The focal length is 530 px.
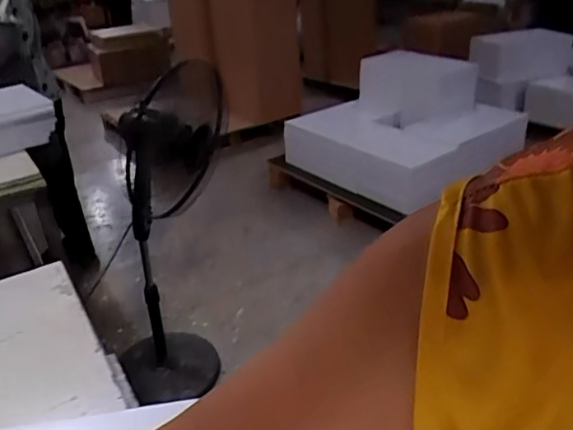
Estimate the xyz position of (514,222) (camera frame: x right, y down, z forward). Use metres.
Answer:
(0.084, 0.003, 0.195)

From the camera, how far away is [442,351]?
0.661 feet

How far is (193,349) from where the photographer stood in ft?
6.258

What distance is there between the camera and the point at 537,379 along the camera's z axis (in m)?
0.192

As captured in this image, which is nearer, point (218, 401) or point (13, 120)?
point (218, 401)

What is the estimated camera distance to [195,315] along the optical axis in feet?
6.681

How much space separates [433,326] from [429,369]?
1.7cm

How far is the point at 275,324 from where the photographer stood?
203.1cm

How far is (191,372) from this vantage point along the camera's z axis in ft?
5.838

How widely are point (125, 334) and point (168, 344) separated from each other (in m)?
0.264

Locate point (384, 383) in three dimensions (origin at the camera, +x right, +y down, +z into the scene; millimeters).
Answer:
(42, 72, 227)

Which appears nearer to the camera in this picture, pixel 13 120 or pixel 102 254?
pixel 13 120

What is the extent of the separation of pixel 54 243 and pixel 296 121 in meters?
1.413

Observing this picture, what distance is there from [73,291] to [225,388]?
638 mm

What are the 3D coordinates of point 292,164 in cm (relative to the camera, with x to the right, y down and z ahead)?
(3.5, -28.3, 295.9)

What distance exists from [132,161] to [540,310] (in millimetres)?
1306

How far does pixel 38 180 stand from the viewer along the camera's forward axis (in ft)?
4.759

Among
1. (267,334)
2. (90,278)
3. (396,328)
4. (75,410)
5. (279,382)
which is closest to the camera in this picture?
(396,328)

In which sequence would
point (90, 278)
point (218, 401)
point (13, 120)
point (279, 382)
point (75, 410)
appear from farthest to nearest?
point (90, 278)
point (13, 120)
point (75, 410)
point (218, 401)
point (279, 382)

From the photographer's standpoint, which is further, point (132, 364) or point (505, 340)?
point (132, 364)

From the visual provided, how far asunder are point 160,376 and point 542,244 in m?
1.687

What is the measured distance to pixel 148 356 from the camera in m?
1.798

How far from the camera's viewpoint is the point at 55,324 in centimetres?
86.1
